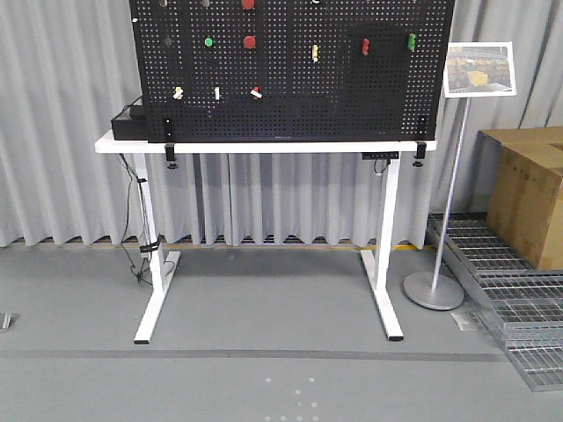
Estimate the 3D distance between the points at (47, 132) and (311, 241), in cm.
152.8
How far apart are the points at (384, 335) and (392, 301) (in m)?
0.23
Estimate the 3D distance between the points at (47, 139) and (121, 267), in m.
0.78
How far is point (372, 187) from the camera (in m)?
2.32
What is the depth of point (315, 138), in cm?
149.9
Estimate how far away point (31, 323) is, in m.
1.92
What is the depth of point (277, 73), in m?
1.43
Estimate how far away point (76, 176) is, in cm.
233.4
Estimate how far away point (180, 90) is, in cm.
140.5
